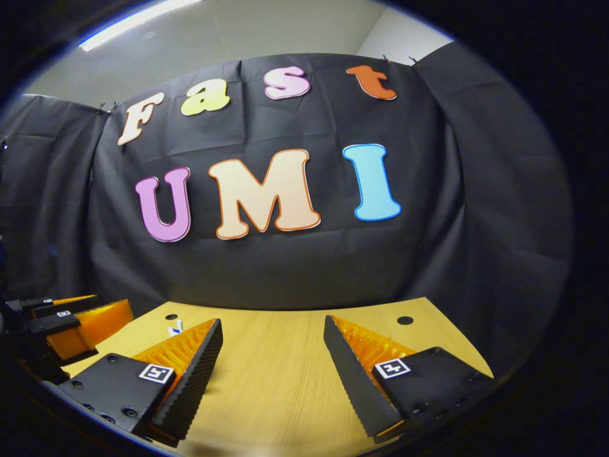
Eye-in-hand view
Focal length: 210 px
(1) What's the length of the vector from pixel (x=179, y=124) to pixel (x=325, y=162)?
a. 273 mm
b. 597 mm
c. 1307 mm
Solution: b. 597 mm
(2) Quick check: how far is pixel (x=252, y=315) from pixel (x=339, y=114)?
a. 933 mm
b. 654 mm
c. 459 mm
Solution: a. 933 mm
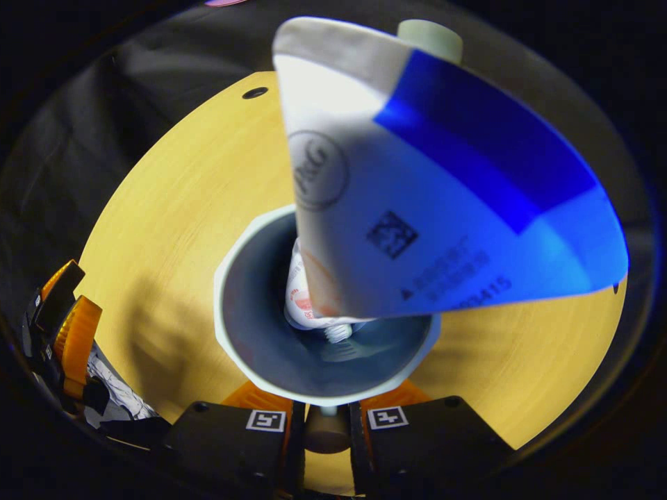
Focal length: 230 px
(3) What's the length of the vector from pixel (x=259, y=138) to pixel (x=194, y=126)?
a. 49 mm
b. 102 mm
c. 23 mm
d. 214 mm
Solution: d. 214 mm
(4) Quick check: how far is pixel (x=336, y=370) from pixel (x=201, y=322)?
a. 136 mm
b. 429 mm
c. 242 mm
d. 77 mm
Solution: c. 242 mm
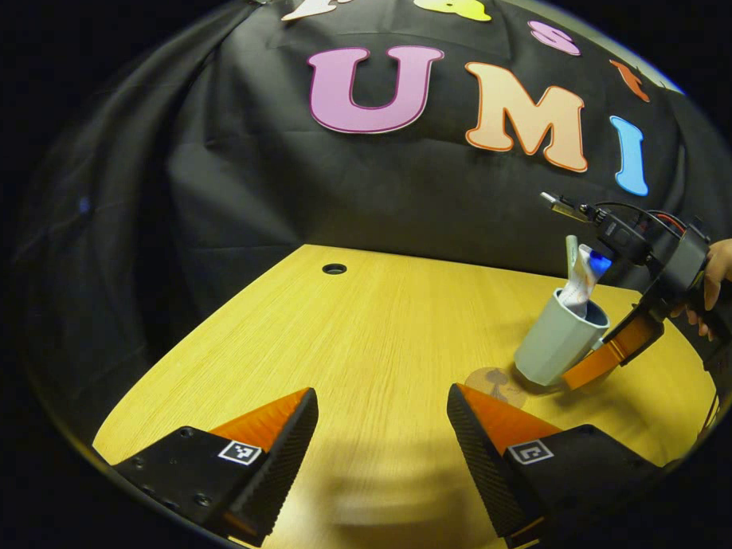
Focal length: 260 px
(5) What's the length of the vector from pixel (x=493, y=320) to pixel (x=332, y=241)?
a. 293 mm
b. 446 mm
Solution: b. 446 mm
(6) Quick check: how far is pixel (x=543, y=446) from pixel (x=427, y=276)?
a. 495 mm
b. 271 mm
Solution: a. 495 mm
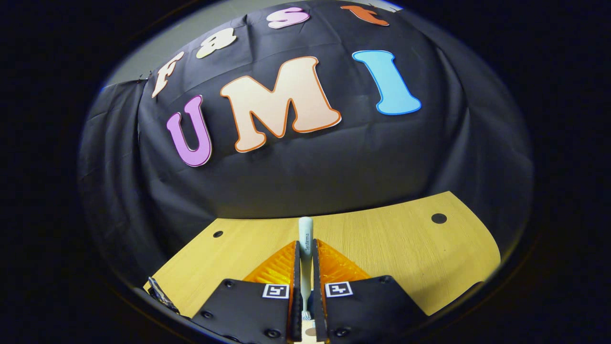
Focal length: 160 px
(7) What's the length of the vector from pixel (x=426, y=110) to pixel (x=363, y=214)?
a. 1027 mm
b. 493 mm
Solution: b. 493 mm
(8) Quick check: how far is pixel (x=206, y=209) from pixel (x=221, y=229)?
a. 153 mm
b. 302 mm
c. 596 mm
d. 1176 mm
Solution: a. 153 mm
